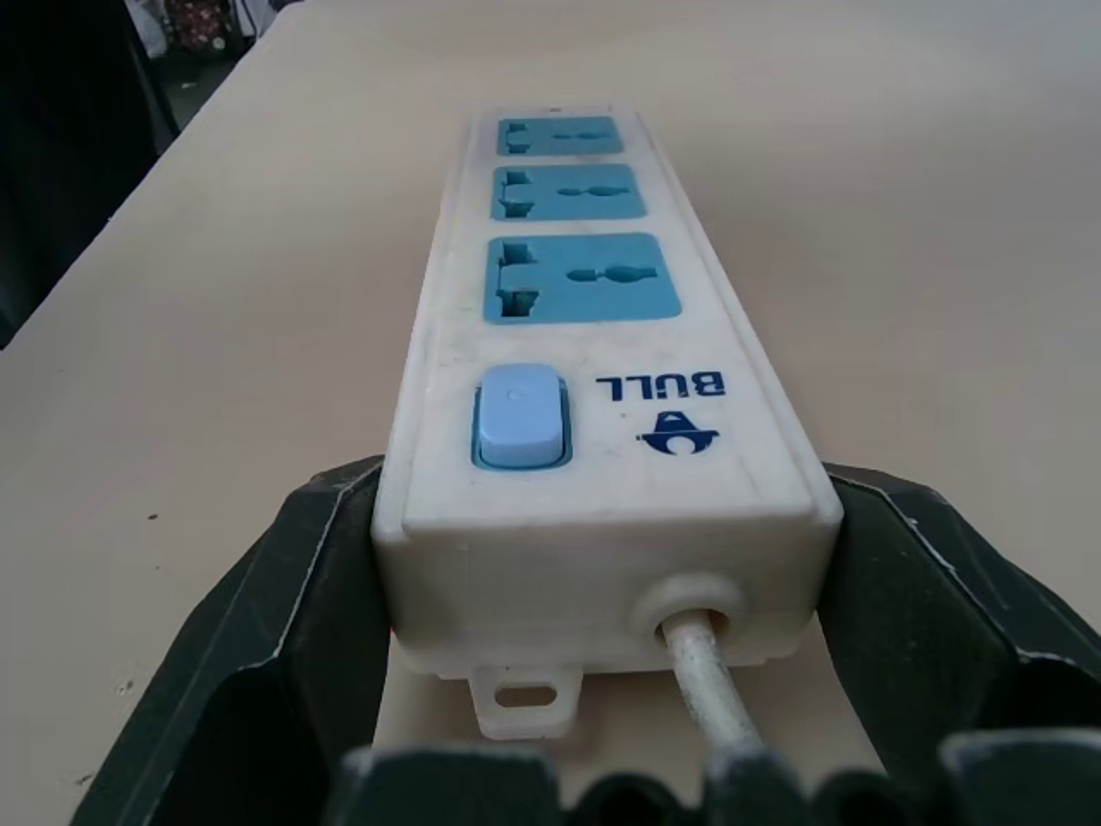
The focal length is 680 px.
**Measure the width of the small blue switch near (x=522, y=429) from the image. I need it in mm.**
11 millimeters

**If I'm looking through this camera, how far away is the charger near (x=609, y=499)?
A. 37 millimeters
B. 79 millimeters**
B

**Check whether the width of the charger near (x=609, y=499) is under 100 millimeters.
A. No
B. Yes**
B

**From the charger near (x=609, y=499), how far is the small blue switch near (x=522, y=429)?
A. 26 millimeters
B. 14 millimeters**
B

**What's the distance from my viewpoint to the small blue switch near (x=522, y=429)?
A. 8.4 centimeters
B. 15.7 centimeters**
A

